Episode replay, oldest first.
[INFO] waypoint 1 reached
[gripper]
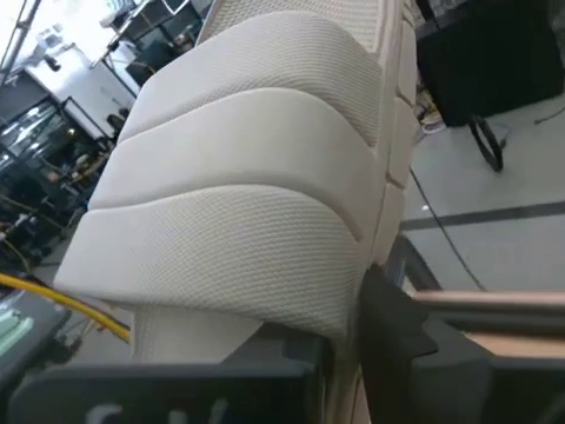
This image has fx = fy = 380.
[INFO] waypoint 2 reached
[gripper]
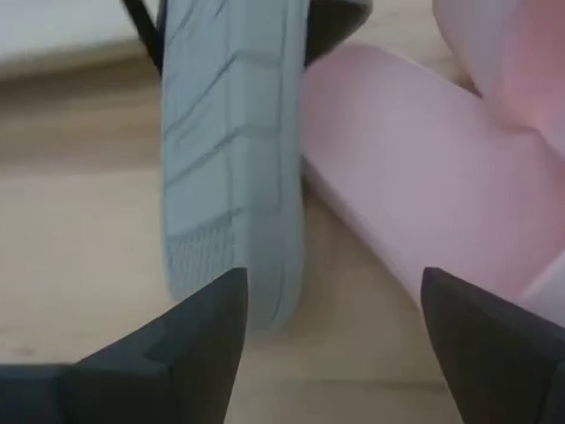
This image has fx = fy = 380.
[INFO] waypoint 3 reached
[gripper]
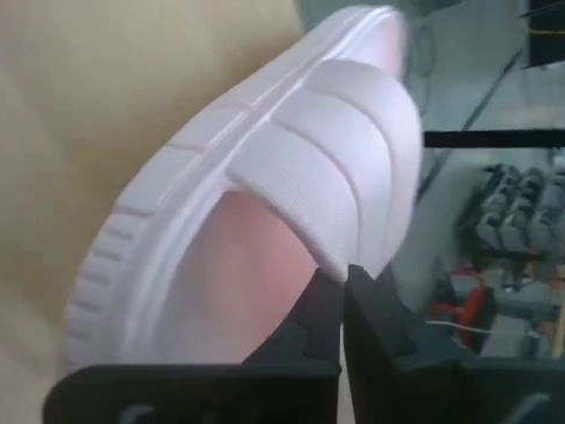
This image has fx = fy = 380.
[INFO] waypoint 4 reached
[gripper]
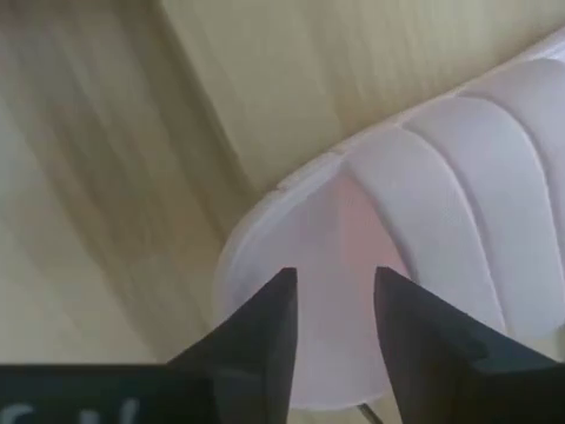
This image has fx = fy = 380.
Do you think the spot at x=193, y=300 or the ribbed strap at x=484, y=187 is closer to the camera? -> The ribbed strap at x=484, y=187
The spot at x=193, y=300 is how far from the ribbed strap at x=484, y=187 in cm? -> 13.0 centimetres
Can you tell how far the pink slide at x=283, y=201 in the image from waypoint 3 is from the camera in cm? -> 9.5 centimetres
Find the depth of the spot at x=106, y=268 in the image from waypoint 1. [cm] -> 9.5 centimetres
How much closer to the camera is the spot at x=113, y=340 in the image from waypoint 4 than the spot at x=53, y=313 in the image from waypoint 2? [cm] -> 3.4 centimetres
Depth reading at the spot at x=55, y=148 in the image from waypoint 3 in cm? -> 14.2 centimetres
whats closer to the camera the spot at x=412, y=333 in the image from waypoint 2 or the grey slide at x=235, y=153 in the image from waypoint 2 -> The grey slide at x=235, y=153 in the image from waypoint 2
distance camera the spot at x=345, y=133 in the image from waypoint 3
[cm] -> 11.3 centimetres
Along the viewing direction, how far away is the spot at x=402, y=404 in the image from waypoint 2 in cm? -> 14.1 centimetres
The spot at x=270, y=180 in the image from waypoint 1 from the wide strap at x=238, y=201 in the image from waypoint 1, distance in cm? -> 0.8 centimetres
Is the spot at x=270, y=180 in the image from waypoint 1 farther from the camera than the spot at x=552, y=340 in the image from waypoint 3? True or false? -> False
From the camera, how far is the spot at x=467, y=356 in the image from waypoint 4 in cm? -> 5.9 centimetres
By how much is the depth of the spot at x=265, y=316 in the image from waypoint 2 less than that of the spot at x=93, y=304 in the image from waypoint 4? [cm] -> 2.8 centimetres
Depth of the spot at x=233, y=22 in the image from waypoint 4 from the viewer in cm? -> 12.4 centimetres
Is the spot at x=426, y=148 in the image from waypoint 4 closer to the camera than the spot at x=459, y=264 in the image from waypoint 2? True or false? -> True
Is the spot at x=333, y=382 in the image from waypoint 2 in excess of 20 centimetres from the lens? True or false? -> False
